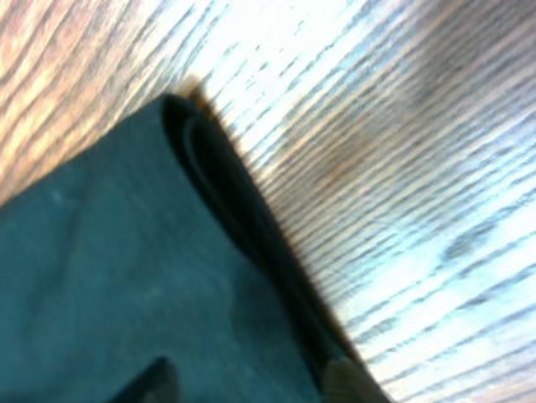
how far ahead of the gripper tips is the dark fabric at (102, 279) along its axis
The remaining forward travel before the fingers are even with the dark fabric at (102, 279) is 6.2 cm.
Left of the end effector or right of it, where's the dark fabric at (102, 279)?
In the photo, the dark fabric at (102, 279) is found to the left of the gripper.
